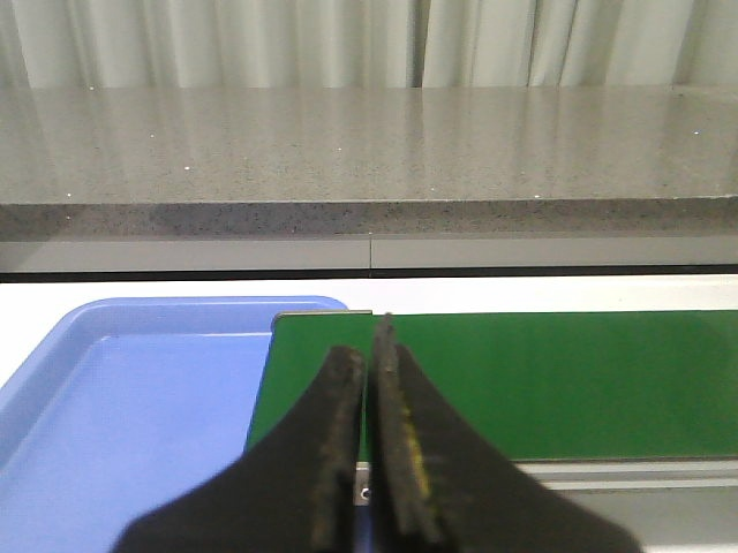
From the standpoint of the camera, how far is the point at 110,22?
1057 millimetres

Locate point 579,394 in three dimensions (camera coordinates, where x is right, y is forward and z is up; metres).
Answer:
(0.133, 0.363, -0.092)

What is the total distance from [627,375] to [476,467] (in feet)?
1.14

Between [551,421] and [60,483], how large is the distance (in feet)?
1.07

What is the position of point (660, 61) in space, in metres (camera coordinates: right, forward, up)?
(0.553, 1.087, 0.361)

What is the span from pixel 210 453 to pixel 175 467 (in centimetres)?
2.4

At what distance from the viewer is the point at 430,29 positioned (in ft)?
3.45

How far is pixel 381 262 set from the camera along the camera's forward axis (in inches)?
24.81

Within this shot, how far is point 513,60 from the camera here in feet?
3.54

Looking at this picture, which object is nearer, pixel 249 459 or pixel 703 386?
pixel 249 459

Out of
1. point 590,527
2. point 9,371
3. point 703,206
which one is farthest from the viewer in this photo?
point 703,206

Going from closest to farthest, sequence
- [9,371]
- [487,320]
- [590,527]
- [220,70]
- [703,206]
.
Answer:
[590,527] < [487,320] < [9,371] < [703,206] < [220,70]

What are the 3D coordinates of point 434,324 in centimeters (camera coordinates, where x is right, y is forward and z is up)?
(5.0, 43.7, -5.7)

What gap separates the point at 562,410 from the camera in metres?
0.35

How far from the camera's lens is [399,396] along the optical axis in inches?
3.58

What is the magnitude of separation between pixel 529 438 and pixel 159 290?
0.43 m

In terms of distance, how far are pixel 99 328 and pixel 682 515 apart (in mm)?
490

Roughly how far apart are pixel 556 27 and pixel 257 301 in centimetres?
82.4

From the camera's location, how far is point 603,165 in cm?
67.9

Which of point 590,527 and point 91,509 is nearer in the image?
point 590,527

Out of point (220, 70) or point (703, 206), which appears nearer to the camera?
point (703, 206)

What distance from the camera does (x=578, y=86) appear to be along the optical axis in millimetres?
1102

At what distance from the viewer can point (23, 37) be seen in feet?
3.52
